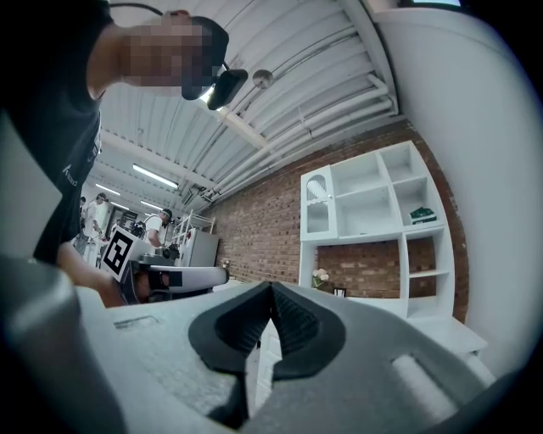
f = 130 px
Query: Which is closer to the camera if you compare the point at (x=240, y=105) and the point at (x=214, y=252)?
Result: point at (x=240, y=105)
Query: need distance the point at (x=214, y=252) to the point at (x=294, y=106)
In m, please. A rough figure will do.
Result: 3.0
Query: The point at (x=294, y=106) is how far from the camera (m)? A rough figure will do.
Result: 1.4
Query: what depth is the point at (x=198, y=176) at
In m, please. A rough figure will do.
Result: 3.0
Query: How far apart, point to point, are the point at (x=240, y=105) and the point at (x=292, y=265) (m)? A rough figure will do.
Result: 2.2
Query: How far away from the viewer does the point at (x=186, y=166) sit (m)? A rough figure will do.
Result: 2.8
